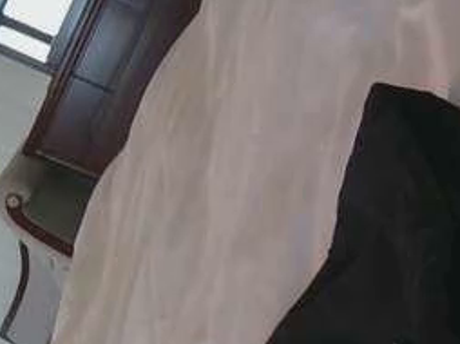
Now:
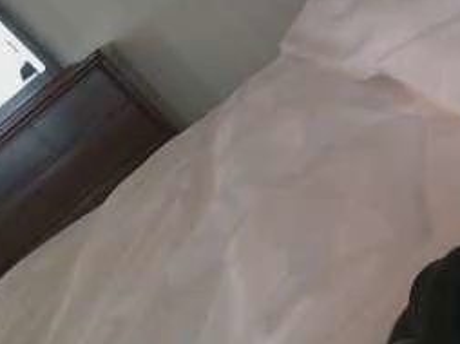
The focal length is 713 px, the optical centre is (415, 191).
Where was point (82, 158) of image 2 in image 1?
[168, 11]
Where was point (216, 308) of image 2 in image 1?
out of view
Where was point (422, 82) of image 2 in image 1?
out of view
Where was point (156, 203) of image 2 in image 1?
out of view
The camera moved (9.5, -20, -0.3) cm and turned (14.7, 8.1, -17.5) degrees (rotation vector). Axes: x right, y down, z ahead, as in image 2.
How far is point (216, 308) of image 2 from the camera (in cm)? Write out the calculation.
In image 1: out of view, so can't triangulate
Estimated depth ~ 59.9 cm
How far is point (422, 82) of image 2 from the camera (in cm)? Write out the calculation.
In image 1: out of view, so can't triangulate
Estimated depth ~ 63.7 cm
